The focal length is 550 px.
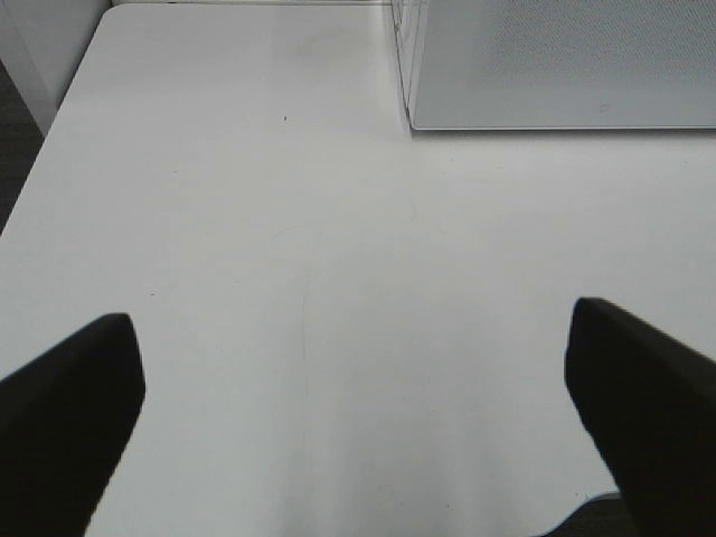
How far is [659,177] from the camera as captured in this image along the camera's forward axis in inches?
20.66

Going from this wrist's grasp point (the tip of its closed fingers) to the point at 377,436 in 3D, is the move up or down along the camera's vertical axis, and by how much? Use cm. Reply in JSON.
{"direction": "down", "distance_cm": 9.7}

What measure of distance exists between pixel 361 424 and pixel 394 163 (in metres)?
0.26

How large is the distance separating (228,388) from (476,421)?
172mm

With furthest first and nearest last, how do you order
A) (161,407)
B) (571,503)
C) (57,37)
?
(57,37) → (161,407) → (571,503)

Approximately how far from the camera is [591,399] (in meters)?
0.11

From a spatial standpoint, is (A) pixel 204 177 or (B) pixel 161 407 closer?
(B) pixel 161 407

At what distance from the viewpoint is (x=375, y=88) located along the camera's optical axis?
60.7cm

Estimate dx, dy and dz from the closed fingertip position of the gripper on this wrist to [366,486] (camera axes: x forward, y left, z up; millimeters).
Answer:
(228, -7, -120)

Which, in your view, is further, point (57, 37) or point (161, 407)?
point (57, 37)

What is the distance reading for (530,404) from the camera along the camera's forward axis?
0.38 meters

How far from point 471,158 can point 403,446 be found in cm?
29.1

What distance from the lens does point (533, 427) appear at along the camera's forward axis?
0.37 metres

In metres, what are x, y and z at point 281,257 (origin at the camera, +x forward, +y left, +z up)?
(0.461, 0.062, -0.012)

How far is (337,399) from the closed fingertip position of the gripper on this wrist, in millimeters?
275

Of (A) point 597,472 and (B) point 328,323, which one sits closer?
(A) point 597,472

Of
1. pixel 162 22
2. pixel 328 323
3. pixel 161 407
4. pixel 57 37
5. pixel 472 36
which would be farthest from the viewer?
pixel 162 22

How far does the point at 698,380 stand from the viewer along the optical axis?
0.279 feet

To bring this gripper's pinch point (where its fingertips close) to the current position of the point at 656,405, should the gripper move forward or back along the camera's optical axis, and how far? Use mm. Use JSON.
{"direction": "back", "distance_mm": 28}

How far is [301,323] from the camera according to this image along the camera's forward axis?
0.42m

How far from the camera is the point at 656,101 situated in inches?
20.75

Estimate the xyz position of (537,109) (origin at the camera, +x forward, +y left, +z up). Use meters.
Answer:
(0.529, -0.173, 0.129)

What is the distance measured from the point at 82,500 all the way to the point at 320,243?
14.80 inches

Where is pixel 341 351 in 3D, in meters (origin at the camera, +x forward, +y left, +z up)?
(0.408, 0.010, -0.080)

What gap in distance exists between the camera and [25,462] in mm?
82

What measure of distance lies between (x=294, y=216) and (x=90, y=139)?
0.755 feet

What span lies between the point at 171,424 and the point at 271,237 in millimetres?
170
